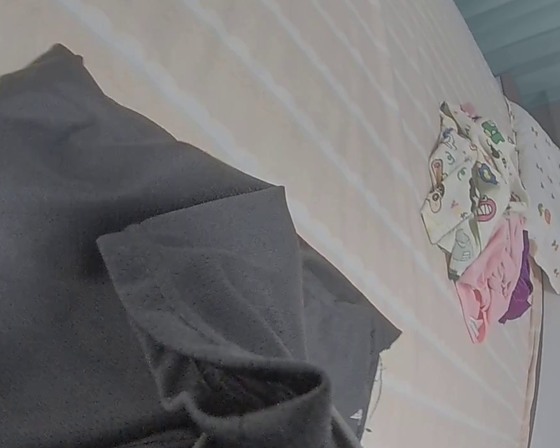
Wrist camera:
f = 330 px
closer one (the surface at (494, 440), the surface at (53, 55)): the surface at (53, 55)
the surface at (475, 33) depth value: 130.0 cm
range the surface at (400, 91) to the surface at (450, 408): 47.3 cm
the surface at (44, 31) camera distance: 14.5 cm
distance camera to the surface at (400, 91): 43.2 cm
